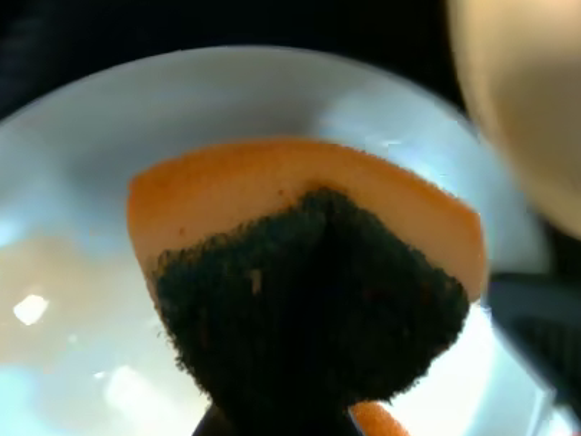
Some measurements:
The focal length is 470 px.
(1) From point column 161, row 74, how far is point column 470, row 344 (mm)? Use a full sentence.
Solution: The segment joining point column 161, row 74 and point column 470, row 344 has a length of 128 millimetres.
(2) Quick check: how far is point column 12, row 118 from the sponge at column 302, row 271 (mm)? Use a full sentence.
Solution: The straight-line distance between point column 12, row 118 and the sponge at column 302, row 271 is 82 millimetres.
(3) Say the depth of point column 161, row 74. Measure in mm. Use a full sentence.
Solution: From the lens, point column 161, row 74 is about 109 millimetres away.
